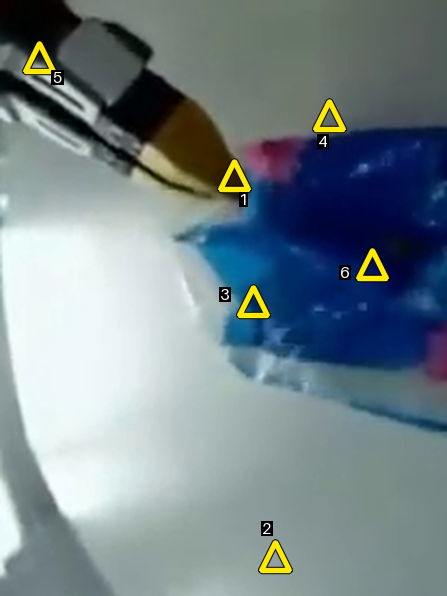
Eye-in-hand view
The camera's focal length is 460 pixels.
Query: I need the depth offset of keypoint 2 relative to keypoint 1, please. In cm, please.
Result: Approx. 9.2 cm.
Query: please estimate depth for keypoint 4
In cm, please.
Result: Approx. 18.9 cm.
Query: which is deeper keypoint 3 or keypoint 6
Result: Keypoint 3.
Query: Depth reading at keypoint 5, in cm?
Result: Approx. 13.1 cm.
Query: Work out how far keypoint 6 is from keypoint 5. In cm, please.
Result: Approx. 13.1 cm.
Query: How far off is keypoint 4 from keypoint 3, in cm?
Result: Approx. 9.1 cm.
